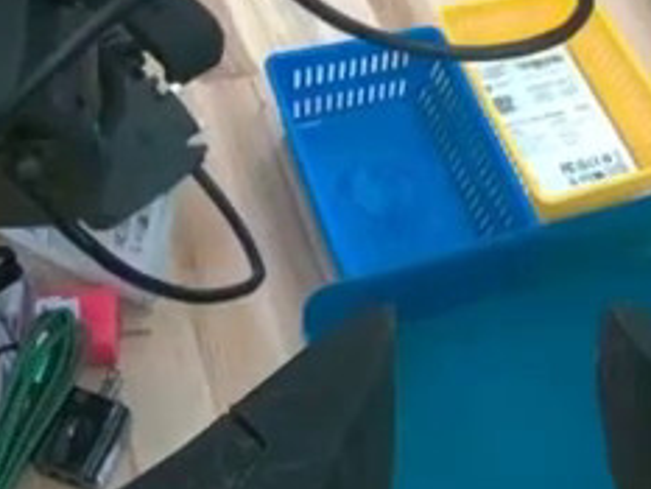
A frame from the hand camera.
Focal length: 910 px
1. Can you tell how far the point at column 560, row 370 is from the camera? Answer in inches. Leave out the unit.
20.1
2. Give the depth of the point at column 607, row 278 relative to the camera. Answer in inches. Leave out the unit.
21.3
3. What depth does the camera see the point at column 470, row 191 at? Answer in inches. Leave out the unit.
21.5
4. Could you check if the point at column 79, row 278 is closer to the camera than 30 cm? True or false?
False
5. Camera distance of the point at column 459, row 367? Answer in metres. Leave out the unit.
0.505
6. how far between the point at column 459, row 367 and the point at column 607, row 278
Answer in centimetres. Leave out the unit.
11.3
